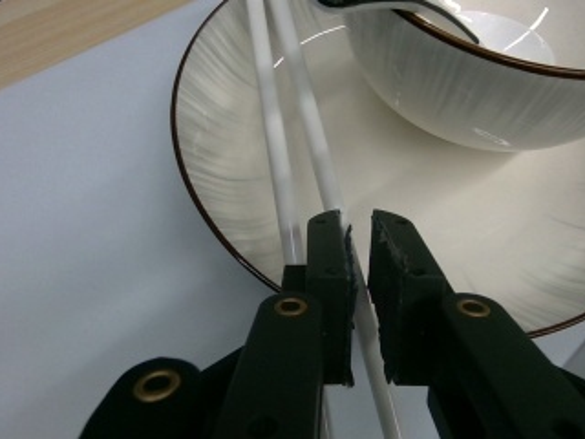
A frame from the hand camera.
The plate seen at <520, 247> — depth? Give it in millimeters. 138 mm.
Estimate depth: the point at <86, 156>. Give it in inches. 6.8 in.
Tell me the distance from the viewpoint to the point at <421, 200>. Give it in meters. 0.150 m.
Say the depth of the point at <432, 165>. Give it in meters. 0.157 m.
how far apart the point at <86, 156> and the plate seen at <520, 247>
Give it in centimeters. 17.6 cm.
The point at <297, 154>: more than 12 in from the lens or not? No.
